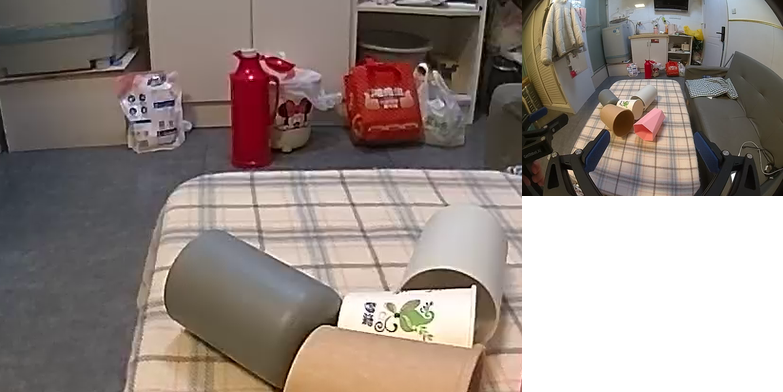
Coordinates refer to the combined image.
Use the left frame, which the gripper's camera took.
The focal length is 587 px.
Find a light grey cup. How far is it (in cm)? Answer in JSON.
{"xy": [457, 260], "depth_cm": 36.9}
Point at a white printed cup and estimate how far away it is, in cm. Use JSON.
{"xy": [410, 317], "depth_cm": 33.3}
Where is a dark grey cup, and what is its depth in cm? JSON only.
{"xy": [248, 308], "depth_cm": 33.7}
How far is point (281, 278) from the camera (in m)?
0.354
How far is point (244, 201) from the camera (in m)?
0.559
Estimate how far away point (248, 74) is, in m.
1.638
